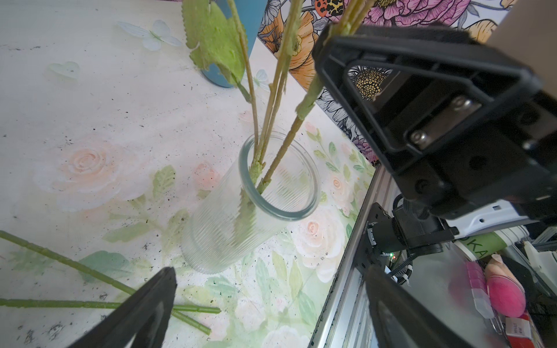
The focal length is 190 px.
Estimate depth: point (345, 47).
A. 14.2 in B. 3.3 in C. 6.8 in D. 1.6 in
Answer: B. 3.3 in
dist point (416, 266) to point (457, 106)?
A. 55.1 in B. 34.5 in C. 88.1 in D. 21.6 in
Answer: D. 21.6 in
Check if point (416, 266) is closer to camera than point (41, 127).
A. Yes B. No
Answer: B. No
